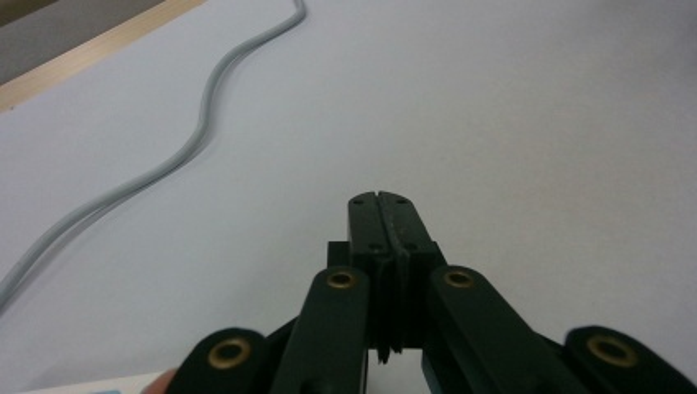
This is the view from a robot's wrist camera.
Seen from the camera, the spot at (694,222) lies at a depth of 18.7cm.
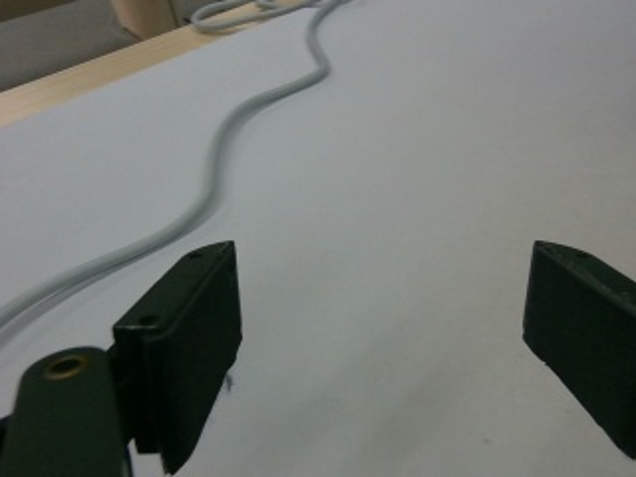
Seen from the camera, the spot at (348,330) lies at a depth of 20.5cm.
